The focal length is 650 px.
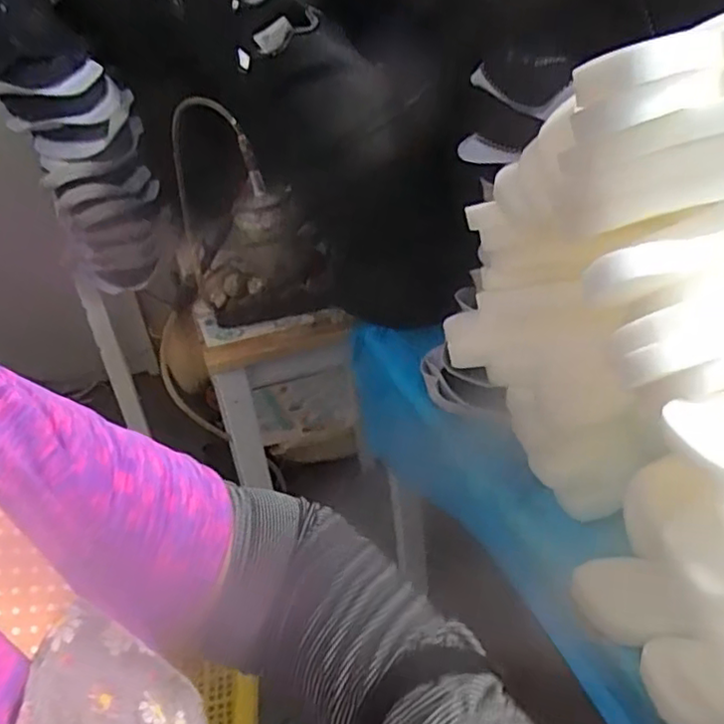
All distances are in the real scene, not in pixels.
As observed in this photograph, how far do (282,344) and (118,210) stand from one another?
0.57 meters

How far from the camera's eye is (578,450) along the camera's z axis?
49.4cm

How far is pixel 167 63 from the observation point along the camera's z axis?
99.6cm

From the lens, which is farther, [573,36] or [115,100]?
[115,100]

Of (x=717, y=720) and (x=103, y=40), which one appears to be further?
(x=103, y=40)

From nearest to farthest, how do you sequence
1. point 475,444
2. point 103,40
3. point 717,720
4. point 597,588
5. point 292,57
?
point 717,720 < point 597,588 < point 475,444 < point 292,57 < point 103,40

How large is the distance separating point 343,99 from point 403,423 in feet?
1.19

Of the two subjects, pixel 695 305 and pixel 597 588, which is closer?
pixel 695 305

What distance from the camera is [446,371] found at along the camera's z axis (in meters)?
0.72

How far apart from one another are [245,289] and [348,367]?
0.20 metres

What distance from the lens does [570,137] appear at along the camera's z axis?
0.40m

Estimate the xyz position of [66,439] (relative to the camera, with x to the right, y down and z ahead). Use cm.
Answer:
(-13.2, 3.5, 30.0)

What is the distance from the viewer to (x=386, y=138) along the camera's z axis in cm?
74.5

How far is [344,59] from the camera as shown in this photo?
2.289 ft

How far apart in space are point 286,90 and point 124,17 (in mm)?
411

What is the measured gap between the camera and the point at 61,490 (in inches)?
11.23

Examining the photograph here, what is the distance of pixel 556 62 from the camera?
57.2cm

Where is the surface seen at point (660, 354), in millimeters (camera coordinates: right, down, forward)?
(173, -4, 364)

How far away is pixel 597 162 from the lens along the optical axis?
389 mm

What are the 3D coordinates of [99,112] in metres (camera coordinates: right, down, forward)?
(-0.451, -0.429, 1.191)

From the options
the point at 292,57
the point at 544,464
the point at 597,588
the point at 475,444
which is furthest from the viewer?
the point at 292,57

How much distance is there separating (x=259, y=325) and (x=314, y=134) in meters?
0.28

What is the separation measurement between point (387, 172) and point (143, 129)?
66.8cm
